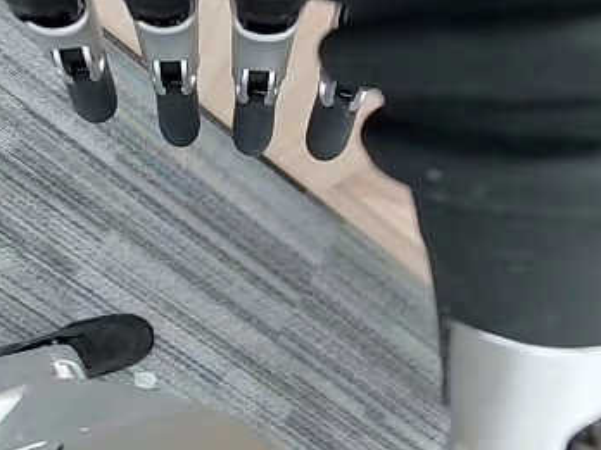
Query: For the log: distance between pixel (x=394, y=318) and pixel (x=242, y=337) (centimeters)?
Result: About 23.0 cm
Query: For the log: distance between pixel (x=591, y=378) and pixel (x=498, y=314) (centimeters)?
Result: About 1.5 cm
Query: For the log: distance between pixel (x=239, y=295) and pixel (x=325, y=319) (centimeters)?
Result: About 12.7 cm
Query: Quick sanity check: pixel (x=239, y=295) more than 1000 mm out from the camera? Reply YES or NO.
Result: NO
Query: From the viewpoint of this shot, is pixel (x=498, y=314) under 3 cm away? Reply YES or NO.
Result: NO
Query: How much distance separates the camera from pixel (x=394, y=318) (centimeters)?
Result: About 78.1 cm
